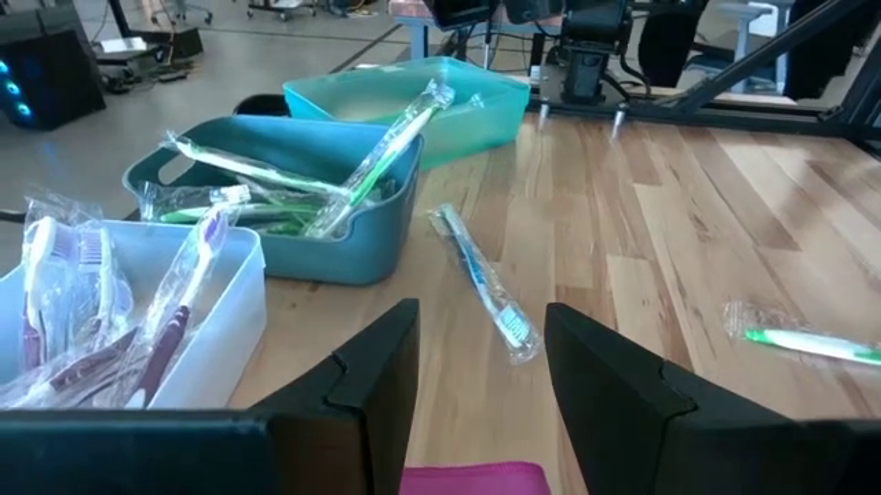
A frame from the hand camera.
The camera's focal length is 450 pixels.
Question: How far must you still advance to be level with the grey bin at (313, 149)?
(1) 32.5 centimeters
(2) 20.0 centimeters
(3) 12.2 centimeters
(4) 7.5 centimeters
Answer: (1) 32.5 centimeters

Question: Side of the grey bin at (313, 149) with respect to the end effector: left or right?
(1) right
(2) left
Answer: (2) left

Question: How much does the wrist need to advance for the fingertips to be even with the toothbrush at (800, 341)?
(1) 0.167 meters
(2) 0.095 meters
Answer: (1) 0.167 meters

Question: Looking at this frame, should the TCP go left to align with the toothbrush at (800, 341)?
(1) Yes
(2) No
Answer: (2) No

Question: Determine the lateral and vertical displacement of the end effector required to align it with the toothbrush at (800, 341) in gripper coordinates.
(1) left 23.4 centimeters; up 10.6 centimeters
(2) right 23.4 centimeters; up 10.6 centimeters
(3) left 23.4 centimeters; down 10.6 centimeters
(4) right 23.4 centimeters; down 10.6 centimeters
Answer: (4) right 23.4 centimeters; down 10.6 centimeters

